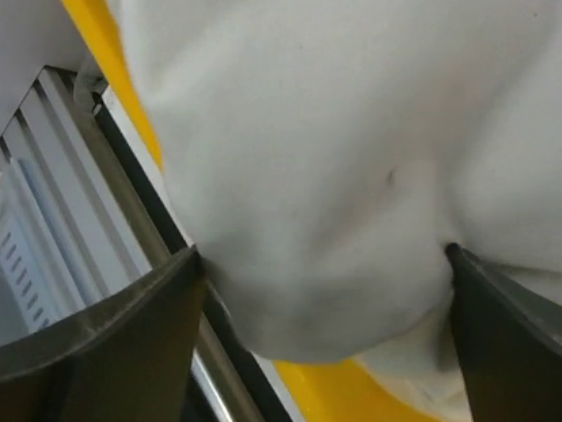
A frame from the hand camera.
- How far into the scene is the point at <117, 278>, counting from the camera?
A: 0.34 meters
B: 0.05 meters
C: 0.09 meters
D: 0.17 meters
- A: 0.34 meters
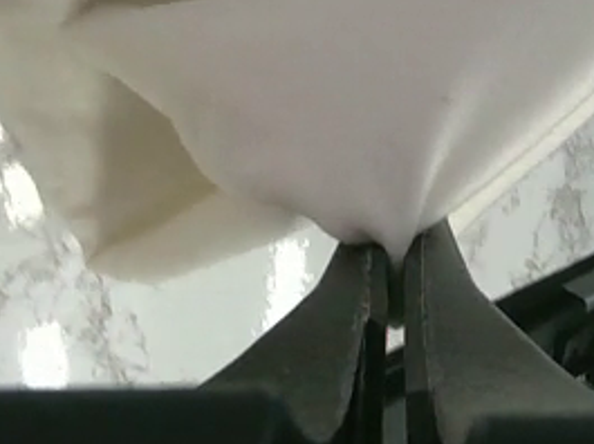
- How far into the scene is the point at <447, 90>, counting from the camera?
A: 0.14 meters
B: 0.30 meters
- A: 0.14 meters
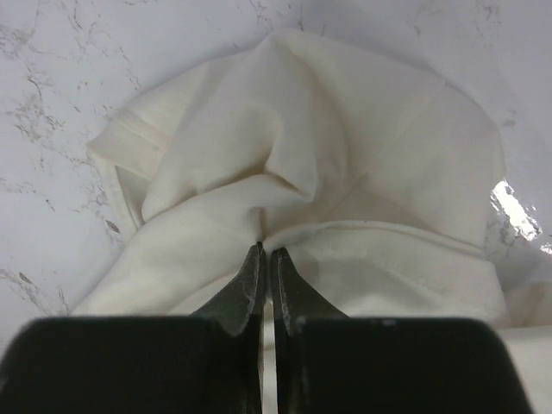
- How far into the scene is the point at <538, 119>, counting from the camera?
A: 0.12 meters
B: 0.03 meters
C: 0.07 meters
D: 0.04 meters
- A: 0.12 meters
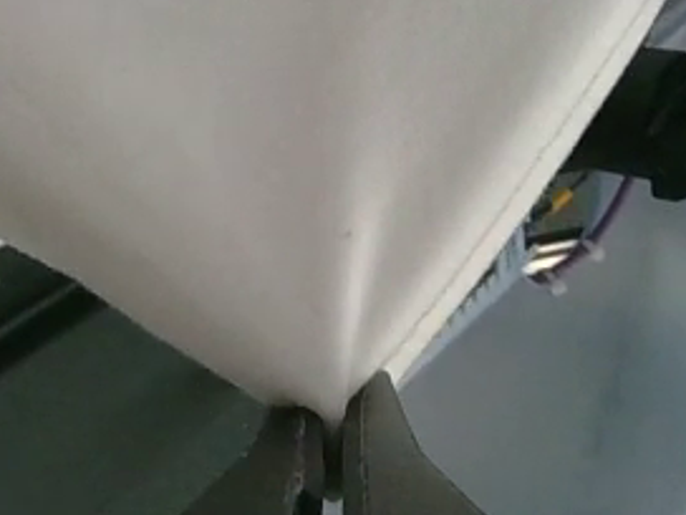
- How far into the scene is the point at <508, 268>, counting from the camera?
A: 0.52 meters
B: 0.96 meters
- A: 0.52 meters
